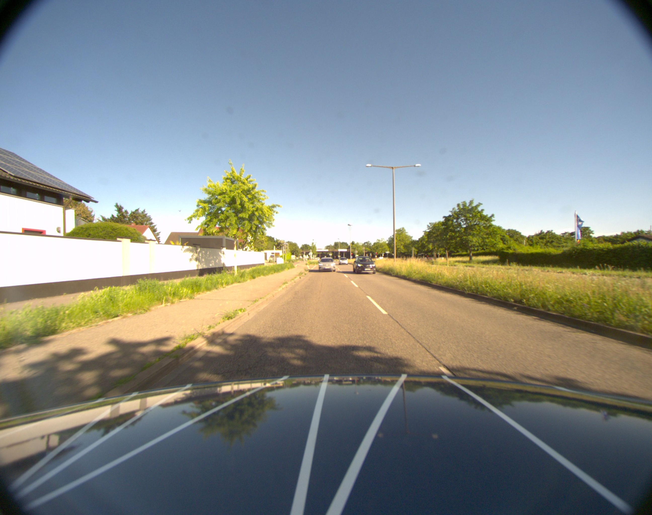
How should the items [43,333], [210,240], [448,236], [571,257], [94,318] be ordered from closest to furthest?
[43,333] → [94,318] → [210,240] → [571,257] → [448,236]

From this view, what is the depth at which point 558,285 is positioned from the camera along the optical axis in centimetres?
747

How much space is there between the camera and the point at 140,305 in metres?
6.23

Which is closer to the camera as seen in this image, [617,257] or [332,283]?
[332,283]

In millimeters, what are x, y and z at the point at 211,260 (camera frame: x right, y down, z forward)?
(-8689, 41, 17189)

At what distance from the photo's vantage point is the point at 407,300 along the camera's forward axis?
8.83 metres

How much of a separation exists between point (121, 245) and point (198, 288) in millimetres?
4242

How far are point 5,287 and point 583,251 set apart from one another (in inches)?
1652

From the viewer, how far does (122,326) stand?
5.19m

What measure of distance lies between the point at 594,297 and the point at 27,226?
21682 millimetres

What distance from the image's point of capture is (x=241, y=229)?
13.1 metres

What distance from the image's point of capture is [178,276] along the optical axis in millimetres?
13330

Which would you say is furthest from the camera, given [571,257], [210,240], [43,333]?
[571,257]

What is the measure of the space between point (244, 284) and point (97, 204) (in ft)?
36.0

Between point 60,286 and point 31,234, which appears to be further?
point 31,234

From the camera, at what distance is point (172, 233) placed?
74.5 m

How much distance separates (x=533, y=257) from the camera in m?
31.5

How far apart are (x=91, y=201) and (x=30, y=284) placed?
10380 mm

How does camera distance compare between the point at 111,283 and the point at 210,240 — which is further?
the point at 210,240

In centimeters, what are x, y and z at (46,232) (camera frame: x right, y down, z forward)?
(-1442, -142, 1174)

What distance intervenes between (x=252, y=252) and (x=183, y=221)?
14.4 metres

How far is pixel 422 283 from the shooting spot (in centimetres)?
1329

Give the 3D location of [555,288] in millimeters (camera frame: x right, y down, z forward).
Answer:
(7334, 901, 7367)
